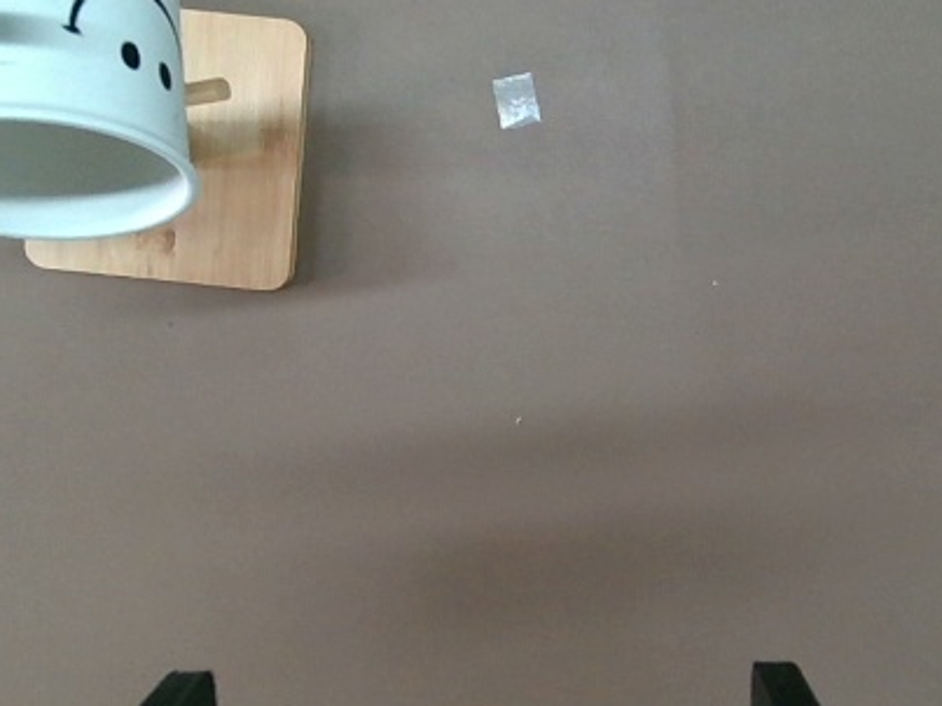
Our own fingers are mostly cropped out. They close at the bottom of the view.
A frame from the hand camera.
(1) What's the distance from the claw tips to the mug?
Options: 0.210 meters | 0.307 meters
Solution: 0.210 meters
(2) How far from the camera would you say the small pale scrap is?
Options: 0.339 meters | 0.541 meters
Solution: 0.541 meters
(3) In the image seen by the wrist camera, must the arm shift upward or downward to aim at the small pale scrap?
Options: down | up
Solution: up
